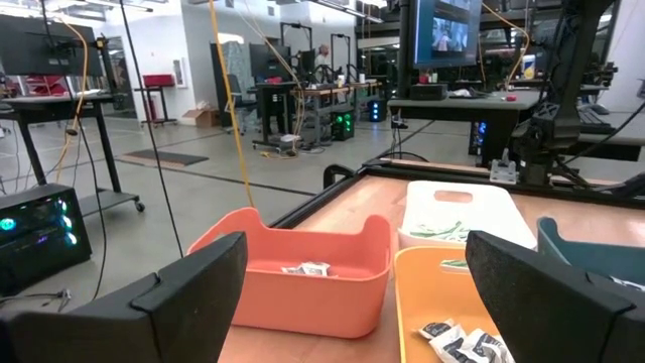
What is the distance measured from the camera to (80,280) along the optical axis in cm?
164.2

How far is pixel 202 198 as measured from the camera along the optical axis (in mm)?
2558

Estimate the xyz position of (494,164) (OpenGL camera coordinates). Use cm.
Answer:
(41.3, 4.8, -79.3)

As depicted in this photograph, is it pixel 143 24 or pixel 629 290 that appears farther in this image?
pixel 143 24

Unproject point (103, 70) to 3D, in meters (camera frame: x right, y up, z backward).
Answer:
(-1.456, 0.750, -2.117)

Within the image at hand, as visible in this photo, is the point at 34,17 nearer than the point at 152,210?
Yes

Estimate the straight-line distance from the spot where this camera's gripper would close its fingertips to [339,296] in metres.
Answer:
0.197

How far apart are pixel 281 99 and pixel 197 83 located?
1701 millimetres

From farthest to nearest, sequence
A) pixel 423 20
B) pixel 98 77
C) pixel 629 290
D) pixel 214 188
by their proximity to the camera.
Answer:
1. pixel 214 188
2. pixel 98 77
3. pixel 423 20
4. pixel 629 290

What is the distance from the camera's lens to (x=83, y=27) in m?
1.997

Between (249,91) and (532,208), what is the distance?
11.789ft

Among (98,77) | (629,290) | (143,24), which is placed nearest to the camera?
(629,290)

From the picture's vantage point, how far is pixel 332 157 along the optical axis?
3.463 meters

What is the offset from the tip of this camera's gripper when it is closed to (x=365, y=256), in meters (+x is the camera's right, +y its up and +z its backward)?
(0.041, -0.073, -0.308)

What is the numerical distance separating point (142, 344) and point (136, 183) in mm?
3406

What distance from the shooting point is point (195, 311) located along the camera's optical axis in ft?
0.242

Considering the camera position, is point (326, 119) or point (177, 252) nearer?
point (177, 252)

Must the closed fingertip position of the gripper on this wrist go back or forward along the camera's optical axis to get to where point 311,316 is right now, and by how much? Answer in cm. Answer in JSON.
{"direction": "forward", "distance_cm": 19.4}

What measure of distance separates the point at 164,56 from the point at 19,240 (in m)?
3.870

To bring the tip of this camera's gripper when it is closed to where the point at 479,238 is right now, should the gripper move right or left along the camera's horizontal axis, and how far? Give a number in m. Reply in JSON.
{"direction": "right", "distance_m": 0.037}

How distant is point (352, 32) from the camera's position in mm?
4843

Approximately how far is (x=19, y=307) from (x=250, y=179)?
1.708 metres

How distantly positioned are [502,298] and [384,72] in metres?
4.977

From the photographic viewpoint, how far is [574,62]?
560 millimetres

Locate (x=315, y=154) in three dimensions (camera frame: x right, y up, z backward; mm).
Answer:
(-103, 328, -3606)

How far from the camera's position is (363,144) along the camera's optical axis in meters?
3.917

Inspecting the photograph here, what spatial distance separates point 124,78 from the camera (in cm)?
451.5
